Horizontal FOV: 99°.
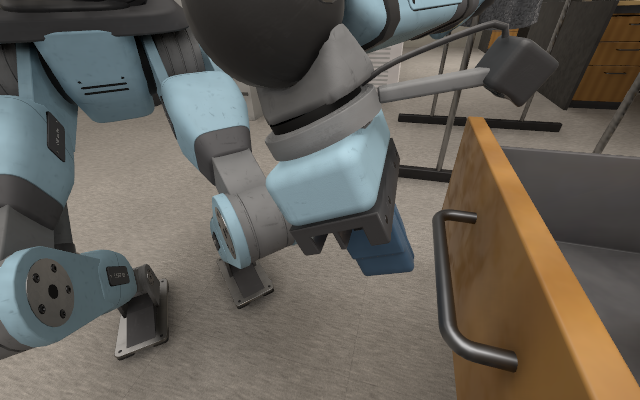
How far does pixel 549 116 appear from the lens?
6.964ft

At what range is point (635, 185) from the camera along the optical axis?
0.910 ft

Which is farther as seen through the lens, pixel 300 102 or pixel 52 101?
pixel 52 101

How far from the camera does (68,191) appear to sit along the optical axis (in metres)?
0.48

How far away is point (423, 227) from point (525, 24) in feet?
2.80

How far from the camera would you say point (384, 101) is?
147 mm

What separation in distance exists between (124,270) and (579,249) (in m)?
0.78

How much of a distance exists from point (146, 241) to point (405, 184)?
3.868 feet

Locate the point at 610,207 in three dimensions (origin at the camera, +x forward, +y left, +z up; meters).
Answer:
(0.296, -0.313, -0.008)

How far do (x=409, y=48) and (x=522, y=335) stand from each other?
22.074 ft

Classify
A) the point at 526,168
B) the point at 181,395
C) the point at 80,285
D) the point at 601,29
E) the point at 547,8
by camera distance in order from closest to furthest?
the point at 526,168 < the point at 80,285 < the point at 181,395 < the point at 601,29 < the point at 547,8

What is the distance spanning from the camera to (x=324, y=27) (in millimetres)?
121

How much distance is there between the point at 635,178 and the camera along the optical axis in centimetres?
27.4

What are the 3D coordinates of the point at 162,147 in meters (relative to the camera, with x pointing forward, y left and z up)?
(1.851, 1.063, 0.354)

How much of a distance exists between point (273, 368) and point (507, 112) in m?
2.52

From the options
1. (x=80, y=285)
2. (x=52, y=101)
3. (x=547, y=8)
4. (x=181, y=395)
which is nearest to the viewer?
(x=80, y=285)

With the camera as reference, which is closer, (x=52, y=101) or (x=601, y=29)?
(x=52, y=101)

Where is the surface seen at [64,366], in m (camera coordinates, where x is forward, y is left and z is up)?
(0.706, 0.658, -0.429)

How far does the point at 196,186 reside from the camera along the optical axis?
1420mm

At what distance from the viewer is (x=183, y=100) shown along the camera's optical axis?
0.47 metres

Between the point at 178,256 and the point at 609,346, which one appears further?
the point at 178,256

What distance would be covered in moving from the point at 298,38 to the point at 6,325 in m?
0.44

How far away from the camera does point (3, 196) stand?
0.37 m
